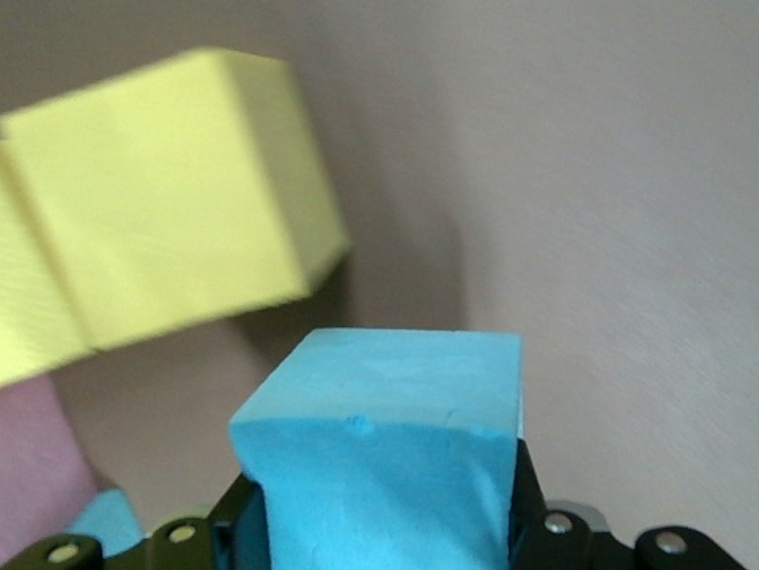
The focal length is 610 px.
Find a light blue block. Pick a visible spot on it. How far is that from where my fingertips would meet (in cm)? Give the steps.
Where the fingertips would meet: pixel (393, 465), depth ≈ 16.4 cm
Light blue block: pixel (378, 436), depth ≈ 11.6 cm
Forward = object depth - fingertip depth = 11.6 - 16.4 = -4.8 cm
Right of the fingertips ≈ 0.0 cm
Down from the fingertips ≈ -2.3 cm
Total distance = sqrt(forward^2 + right^2 + down^2) = sqrt((-4.8)^2 + 0.0^2 + (-2.3)^2) = 5.3 cm
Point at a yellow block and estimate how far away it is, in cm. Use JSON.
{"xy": [0, 323], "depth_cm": 15.4}
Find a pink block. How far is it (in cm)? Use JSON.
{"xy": [8, 473], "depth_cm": 19.7}
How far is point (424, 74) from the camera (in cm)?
19.7
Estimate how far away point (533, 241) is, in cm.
20.7
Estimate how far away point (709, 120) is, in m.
0.195
